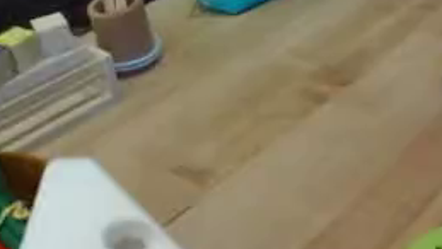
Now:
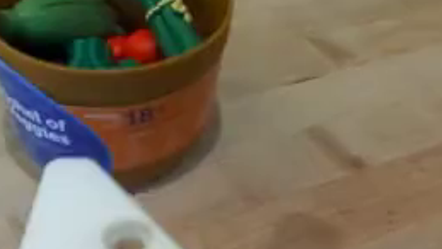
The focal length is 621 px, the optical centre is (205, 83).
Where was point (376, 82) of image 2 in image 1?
[244, 192]
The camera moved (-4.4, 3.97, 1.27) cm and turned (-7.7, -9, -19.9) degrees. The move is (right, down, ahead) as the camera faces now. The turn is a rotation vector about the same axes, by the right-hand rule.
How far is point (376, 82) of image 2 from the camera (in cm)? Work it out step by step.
Match in image 1: (244, 192)
Lens distortion: small
Corrected for the turn = (244, 192) rotated by (7.7, 9, 19.9) degrees = (315, 134)
Parallax in x = 315 - 376 = -61 px
Pixels from centre = 315 - 205 = 110 px
Depth = (focal length · move right - pixels from centre · move ahead) / parallax = (621 · (-4.4) - 110 · 1.27) / (-61) = (-2732.4 - 139.7) / (-61) = -2872.1 / (-61) = 47.1 cm
